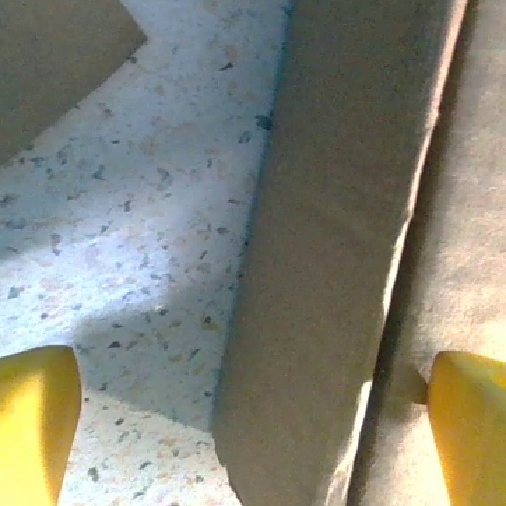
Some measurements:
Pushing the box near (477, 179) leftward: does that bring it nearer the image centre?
yes

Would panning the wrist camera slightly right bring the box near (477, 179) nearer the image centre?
yes

